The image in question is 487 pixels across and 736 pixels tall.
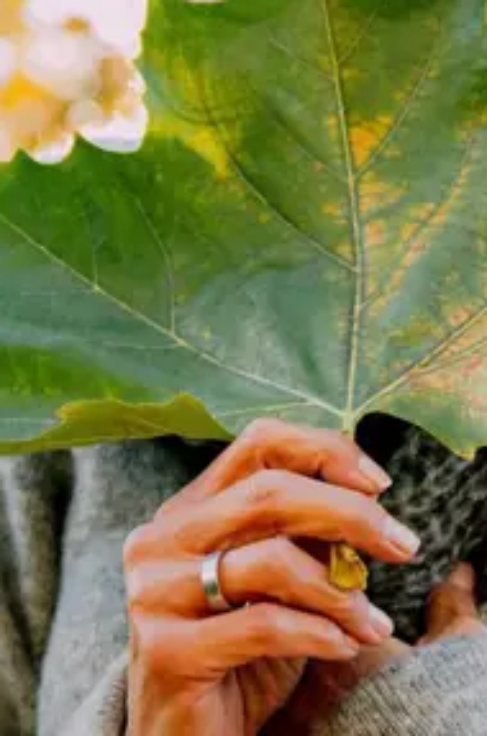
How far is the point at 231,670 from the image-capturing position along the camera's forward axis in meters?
1.24

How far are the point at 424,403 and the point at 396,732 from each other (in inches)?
11.3

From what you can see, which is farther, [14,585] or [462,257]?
[14,585]

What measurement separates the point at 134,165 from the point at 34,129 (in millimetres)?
4769

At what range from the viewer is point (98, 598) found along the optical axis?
1.53 m

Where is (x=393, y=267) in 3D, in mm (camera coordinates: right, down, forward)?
(86, -57, 1113)

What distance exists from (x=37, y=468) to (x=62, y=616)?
0.15 meters

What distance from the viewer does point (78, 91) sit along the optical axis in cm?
572

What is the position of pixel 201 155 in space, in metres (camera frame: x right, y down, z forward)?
(-0.02, -0.12, 1.11)

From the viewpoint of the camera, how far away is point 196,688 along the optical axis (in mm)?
1225

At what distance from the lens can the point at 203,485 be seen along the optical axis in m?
1.15

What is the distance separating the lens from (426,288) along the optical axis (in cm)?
110

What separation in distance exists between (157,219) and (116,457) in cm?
51

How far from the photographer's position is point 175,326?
3.68 feet

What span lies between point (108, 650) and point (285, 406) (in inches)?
17.3

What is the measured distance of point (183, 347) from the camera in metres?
1.12

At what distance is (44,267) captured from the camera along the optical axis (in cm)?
112

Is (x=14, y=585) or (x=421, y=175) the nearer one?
(x=421, y=175)

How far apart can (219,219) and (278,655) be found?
0.83 ft

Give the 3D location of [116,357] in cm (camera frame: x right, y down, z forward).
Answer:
(-7, -1, 111)
